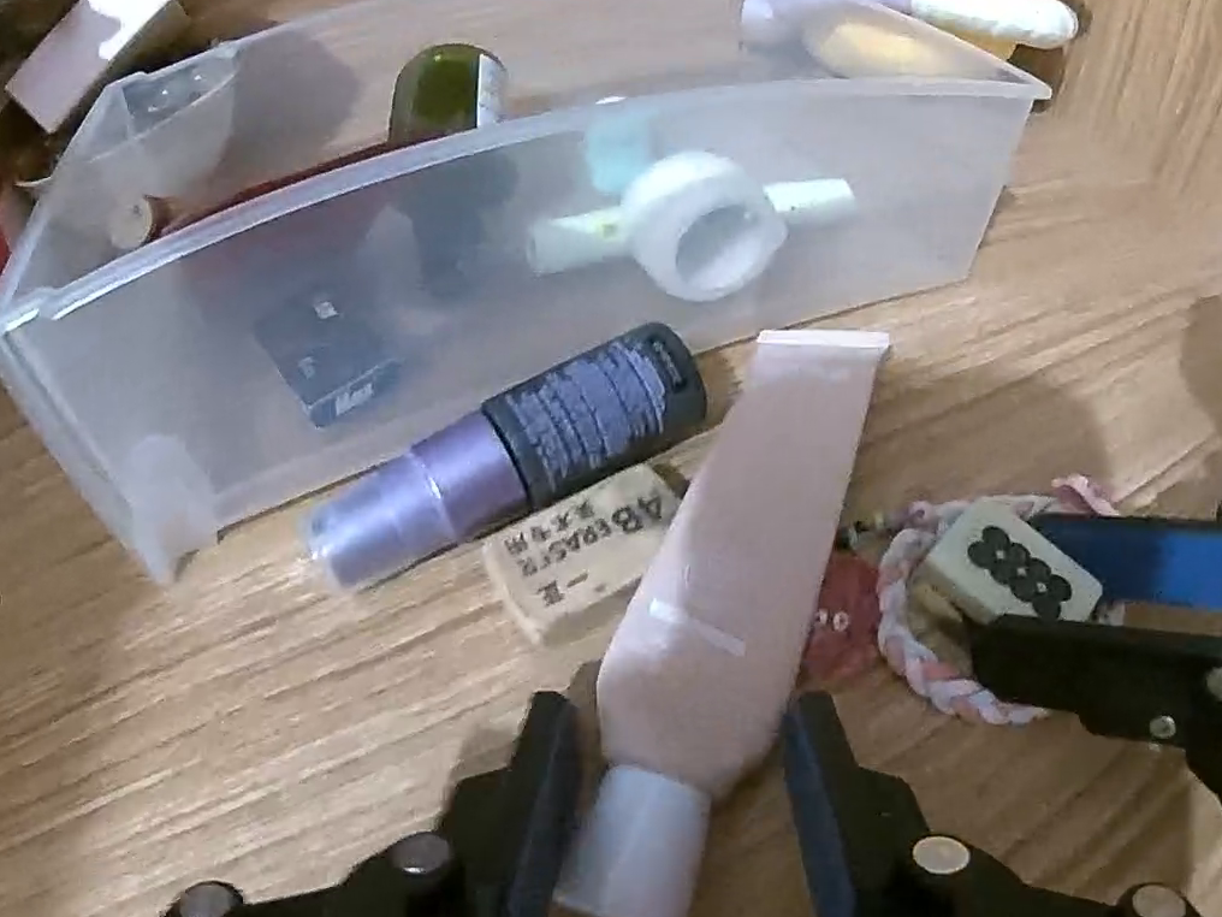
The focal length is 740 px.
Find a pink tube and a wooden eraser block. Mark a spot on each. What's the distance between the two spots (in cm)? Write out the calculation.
Pink tube: at (746, 546), depth ≈ 13.9 cm
Wooden eraser block: at (585, 557), depth ≈ 13.9 cm
Gap across the image ≈ 3.0 cm
Depth gap = 13.9 - 13.9 = 0.0 cm
Total distance = √(gap across the image² + depth gap²) = √(3.0² + 0.0²) = 3.0 cm
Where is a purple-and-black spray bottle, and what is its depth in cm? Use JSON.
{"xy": [516, 450], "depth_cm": 14.0}
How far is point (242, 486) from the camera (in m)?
0.14
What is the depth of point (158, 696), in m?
0.12
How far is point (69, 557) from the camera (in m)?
0.14
